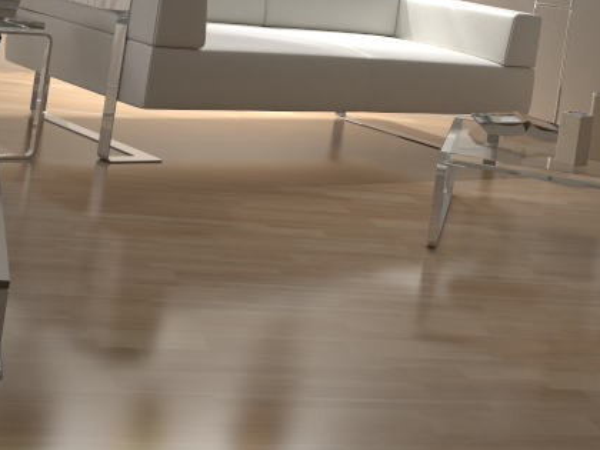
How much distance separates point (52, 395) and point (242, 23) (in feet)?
8.87

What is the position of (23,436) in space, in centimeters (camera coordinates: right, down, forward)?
(-39, 29, 193)

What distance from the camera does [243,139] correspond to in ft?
15.0

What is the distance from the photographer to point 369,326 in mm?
2639

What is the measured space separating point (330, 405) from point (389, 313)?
57 centimetres

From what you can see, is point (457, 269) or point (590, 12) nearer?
point (457, 269)

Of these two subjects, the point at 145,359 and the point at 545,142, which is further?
the point at 545,142

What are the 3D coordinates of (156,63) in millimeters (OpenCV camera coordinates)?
(-422, -467, 3691)

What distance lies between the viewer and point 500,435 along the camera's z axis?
2.17 meters

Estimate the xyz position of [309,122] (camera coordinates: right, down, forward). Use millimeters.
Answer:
(36, -415, 5174)

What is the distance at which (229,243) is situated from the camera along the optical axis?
3.13 meters

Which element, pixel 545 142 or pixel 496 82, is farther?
pixel 496 82

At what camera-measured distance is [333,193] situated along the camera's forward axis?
3858 millimetres

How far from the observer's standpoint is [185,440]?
6.53ft

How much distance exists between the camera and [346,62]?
13.7ft

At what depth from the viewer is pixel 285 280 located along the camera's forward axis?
2878 millimetres

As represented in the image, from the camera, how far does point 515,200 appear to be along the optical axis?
4136 millimetres

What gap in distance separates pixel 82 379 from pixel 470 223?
5.81 feet

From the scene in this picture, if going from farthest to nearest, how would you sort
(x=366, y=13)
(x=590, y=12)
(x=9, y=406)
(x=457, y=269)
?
(x=590, y=12) > (x=366, y=13) > (x=457, y=269) > (x=9, y=406)

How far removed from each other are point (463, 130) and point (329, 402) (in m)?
1.69

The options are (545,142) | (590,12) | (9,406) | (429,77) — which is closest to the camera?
(9,406)

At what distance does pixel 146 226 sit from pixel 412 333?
841 millimetres

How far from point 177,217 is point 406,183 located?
109 cm
